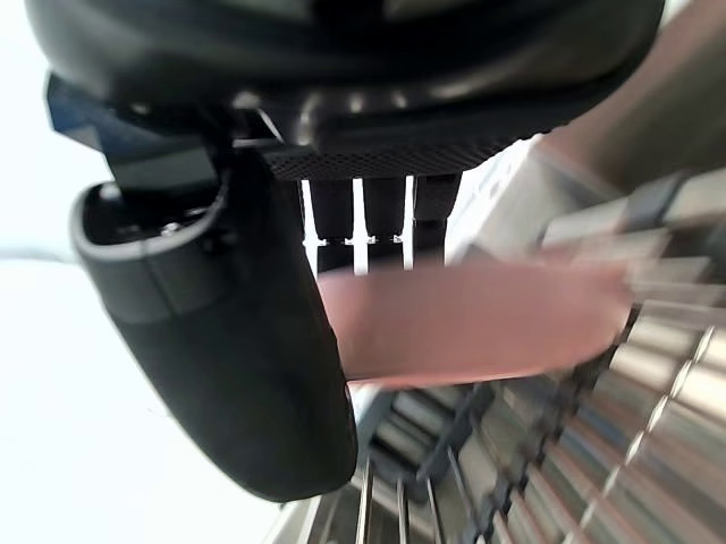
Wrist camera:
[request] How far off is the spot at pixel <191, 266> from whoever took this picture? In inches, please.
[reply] roughly 1.8 inches
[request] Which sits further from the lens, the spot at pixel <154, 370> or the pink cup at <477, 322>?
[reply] the pink cup at <477, 322>
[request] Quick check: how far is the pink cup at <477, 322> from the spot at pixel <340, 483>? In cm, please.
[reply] roughly 5.1 centimetres
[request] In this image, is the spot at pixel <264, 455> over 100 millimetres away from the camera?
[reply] no
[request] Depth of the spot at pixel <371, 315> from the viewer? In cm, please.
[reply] roughly 9.4 centimetres
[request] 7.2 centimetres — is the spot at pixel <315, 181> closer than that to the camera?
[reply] no
